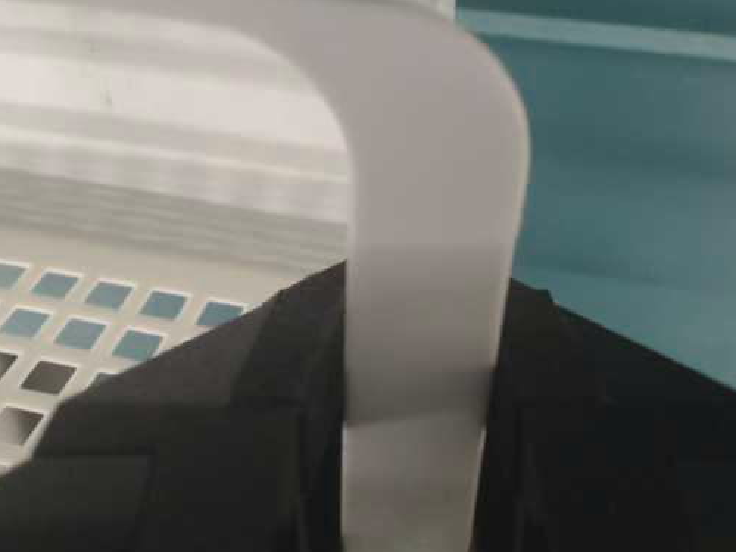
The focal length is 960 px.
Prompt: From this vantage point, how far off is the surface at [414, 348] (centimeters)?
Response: That's 11.7 cm.

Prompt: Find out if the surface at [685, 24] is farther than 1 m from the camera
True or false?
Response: False.

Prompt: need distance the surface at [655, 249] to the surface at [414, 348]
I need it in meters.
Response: 0.483 m or so.

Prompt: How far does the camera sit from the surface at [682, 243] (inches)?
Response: That's 22.1 in.

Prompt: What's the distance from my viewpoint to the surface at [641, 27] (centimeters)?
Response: Depth: 50.3 cm.

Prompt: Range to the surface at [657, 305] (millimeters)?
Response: That's 587 mm.

